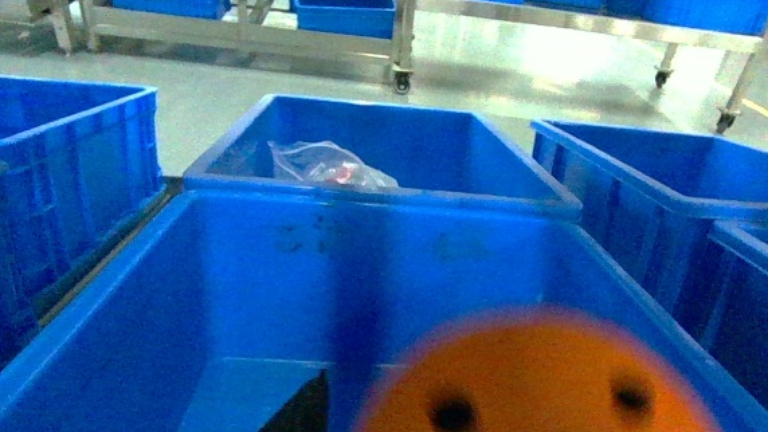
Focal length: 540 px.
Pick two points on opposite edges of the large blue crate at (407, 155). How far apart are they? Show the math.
Actual size ≈ 35.2 cm
Opposite edges: (219, 140), (541, 167)
Apparent size = √((541 - 219)² + (167 - 140)²) = 323 px
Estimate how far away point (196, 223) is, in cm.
42.5
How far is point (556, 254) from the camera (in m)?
0.467
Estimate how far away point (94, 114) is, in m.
0.643
